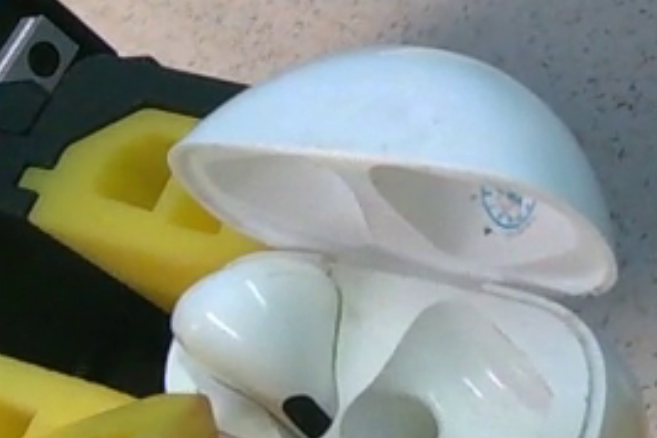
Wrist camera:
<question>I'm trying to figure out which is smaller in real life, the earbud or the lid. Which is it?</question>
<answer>the earbud</answer>
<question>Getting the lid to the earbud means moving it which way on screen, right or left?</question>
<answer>left</answer>
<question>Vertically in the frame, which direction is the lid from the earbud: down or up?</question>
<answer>up</answer>
